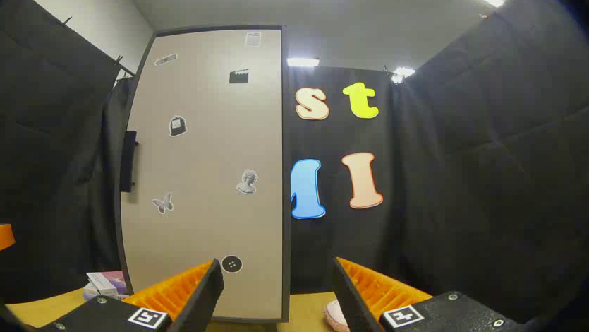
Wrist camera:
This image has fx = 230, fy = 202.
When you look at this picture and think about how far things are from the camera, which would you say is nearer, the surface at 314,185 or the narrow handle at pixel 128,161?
The narrow handle at pixel 128,161, by the look of it.
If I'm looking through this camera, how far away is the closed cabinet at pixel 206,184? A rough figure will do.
42cm or so.
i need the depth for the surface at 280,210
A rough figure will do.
Its depth is about 43cm.
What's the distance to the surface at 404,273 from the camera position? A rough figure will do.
76cm.
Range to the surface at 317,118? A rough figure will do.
It's 124cm away.
